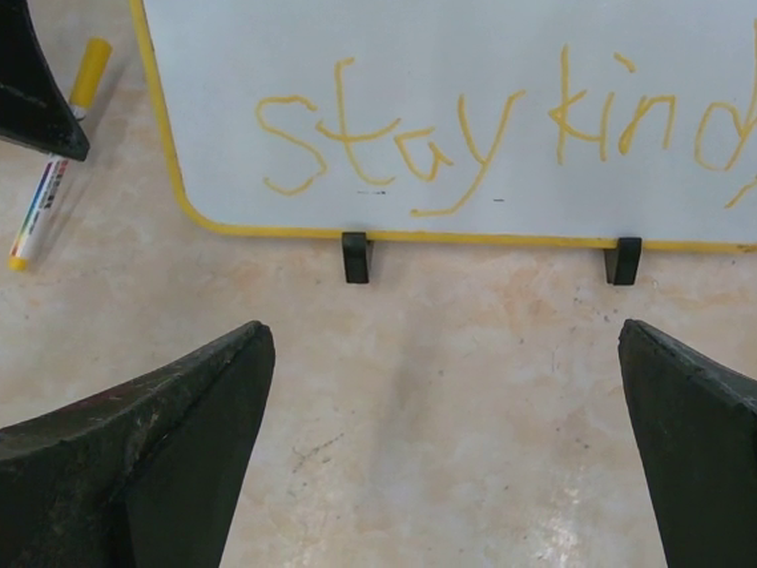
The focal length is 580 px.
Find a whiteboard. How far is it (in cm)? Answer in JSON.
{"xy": [483, 85], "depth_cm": 27.9}
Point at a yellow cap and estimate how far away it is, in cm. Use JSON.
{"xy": [95, 59], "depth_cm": 33.8}
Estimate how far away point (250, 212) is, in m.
0.314
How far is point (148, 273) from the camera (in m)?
0.336
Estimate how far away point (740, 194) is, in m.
0.318
